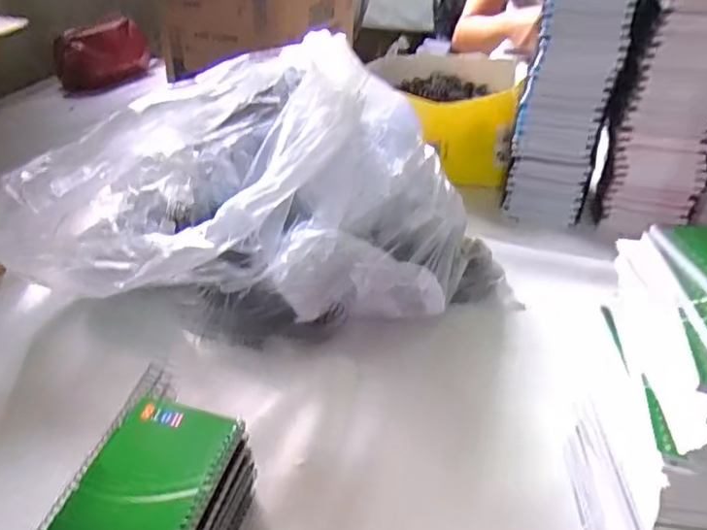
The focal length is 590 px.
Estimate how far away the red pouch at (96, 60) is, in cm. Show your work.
Opposite edges: (55, 71), (149, 48)
Physical size: about 22.7 cm
Apparent size = sqrt((149 - 55)^2 + (71 - 48)^2) = 97 px
Depth = focal length * physical size / apparent size = 590 * 22.7 / 97 = 138.1 cm
